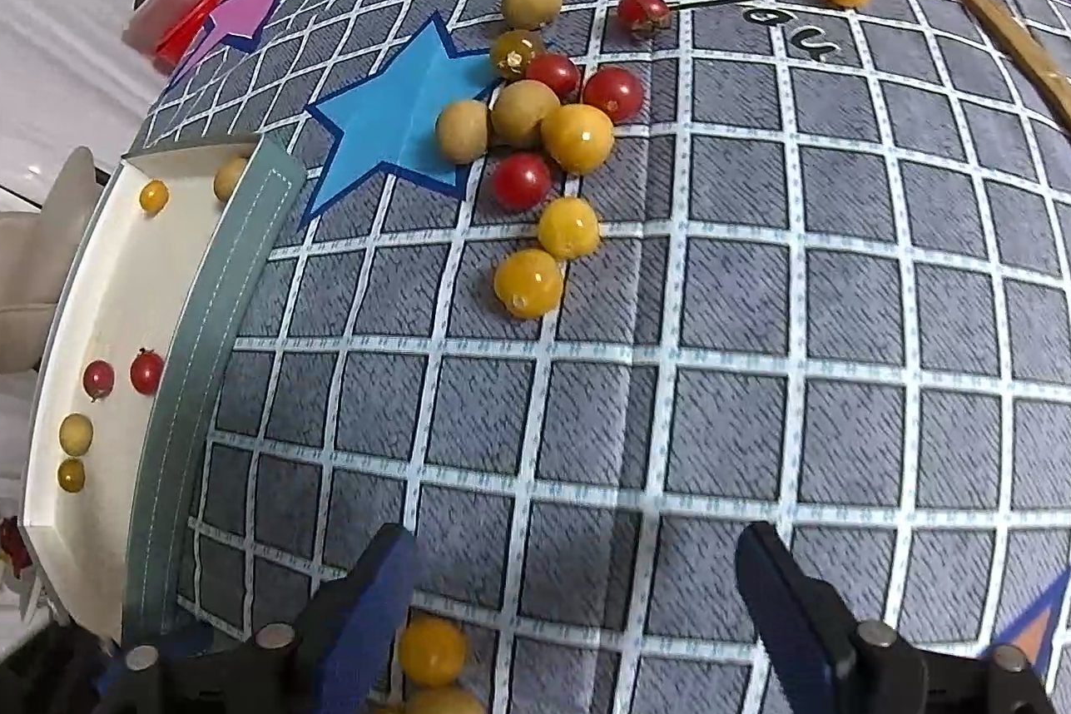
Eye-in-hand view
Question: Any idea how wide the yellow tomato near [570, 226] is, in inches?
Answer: approximately 0.8 inches

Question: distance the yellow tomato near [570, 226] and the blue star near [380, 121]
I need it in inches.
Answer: approximately 5.0 inches

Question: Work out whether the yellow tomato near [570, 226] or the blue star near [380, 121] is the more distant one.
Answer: the blue star

